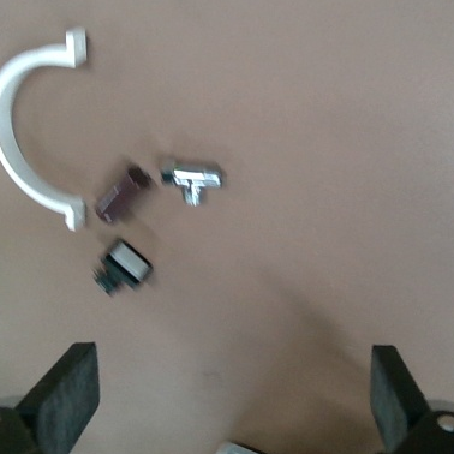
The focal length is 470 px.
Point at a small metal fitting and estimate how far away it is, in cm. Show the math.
Location: (193, 178)
Edge pixels: (162, 181), (220, 186)
Size in the image = sqrt((220 - 162)^2 + (186 - 181)^2) = 58 px
True size: about 5.9 cm
Distance = focal length * true size / size in the image = 470 * 5.9 / 58 = 47.8 cm
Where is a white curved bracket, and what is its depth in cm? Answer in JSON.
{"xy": [71, 54], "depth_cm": 41.9}
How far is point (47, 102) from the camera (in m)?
0.46
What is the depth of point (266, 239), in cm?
48.9
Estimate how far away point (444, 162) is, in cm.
43.1
